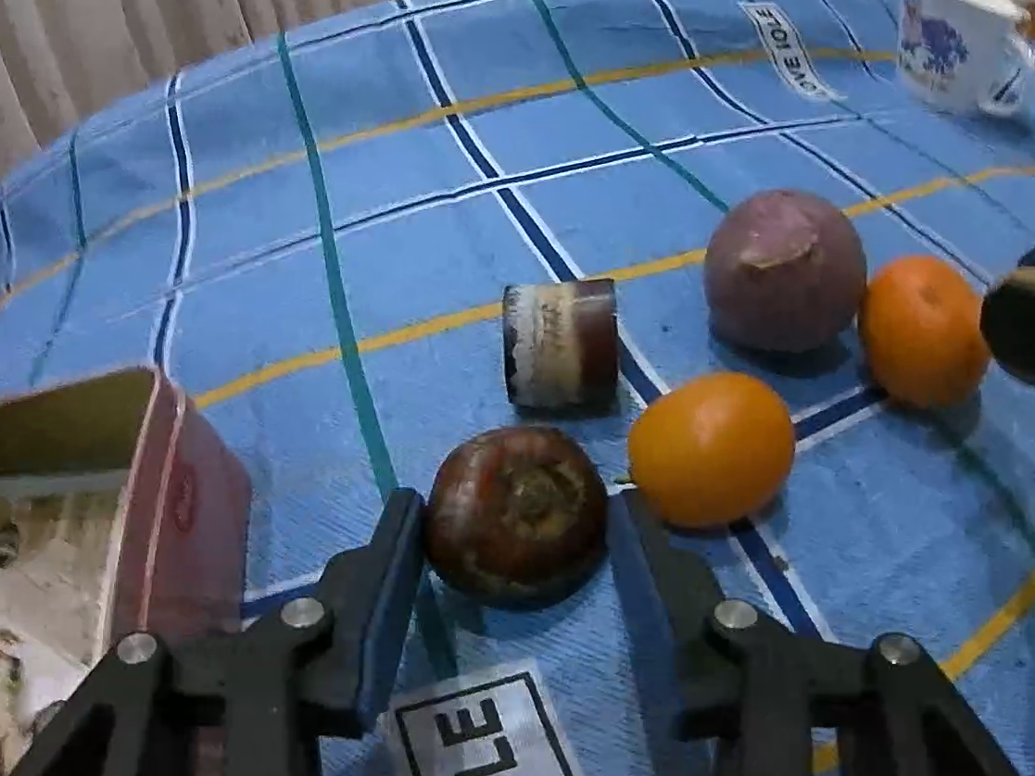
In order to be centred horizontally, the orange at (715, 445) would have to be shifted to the left.
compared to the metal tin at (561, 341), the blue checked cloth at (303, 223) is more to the left in this shot.
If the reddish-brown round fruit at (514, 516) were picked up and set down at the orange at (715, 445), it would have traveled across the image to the right.
